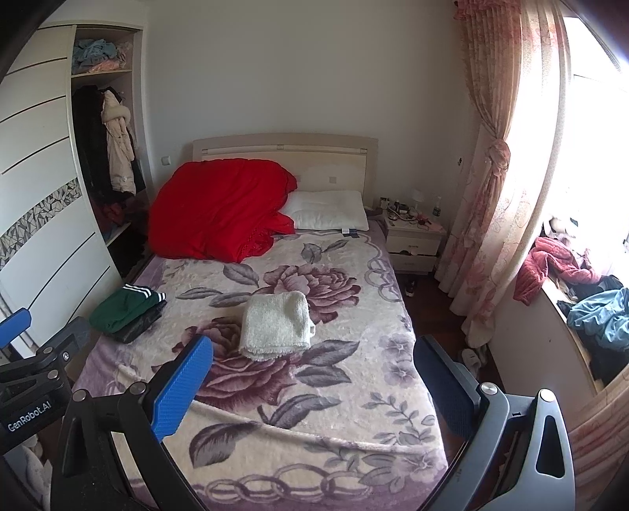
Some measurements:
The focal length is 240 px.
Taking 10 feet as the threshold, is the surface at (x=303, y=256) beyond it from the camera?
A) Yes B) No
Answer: B
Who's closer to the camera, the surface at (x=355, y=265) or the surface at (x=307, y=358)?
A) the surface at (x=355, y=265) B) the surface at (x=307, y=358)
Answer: B
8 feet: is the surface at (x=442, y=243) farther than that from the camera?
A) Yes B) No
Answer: B
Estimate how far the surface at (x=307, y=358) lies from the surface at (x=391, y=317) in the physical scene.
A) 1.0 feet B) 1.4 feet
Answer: B
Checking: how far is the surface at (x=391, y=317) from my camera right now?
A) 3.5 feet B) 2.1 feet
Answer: A
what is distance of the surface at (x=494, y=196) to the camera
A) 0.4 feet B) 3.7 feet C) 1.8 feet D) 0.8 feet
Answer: B
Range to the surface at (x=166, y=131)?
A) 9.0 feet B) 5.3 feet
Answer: B
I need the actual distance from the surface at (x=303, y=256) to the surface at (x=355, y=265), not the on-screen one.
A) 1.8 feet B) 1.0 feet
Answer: B
